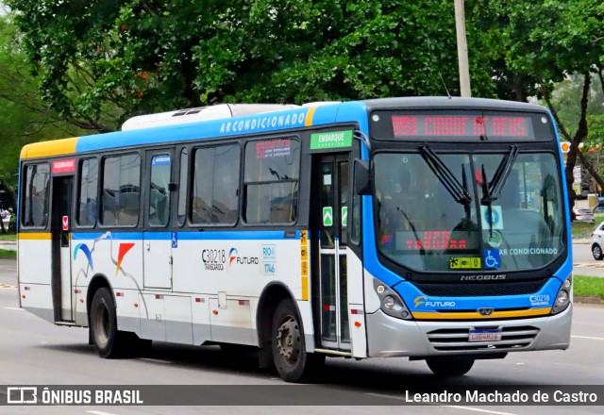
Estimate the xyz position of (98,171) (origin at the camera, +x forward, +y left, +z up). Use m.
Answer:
(18.81, 2.90, 0.52)

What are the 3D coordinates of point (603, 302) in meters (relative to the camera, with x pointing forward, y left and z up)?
(26.41, -6.04, -1.90)

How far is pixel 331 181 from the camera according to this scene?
45.1ft

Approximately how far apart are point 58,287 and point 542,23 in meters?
30.0

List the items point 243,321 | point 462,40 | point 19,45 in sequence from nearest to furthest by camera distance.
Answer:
point 243,321
point 462,40
point 19,45

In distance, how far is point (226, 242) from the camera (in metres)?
15.6

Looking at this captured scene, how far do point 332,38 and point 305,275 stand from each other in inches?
884

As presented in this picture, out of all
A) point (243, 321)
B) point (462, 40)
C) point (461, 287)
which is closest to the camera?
point (461, 287)

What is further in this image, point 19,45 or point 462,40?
point 19,45

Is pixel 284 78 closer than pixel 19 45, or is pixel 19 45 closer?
pixel 284 78

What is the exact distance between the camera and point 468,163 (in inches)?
520

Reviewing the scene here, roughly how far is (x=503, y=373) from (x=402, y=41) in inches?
819

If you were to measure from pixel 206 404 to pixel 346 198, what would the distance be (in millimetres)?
2600

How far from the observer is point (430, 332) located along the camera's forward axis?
1265 centimetres

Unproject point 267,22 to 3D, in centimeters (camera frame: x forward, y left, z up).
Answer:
(3512, 92, 494)

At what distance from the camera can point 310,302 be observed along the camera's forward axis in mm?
13734

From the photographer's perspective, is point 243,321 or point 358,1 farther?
point 358,1

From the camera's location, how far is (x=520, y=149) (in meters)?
13.6

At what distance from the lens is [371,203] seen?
12.9 m

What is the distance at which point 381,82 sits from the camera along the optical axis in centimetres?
3403

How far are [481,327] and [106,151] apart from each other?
7707 millimetres

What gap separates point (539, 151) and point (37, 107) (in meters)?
44.1

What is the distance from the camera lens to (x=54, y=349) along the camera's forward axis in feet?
62.6
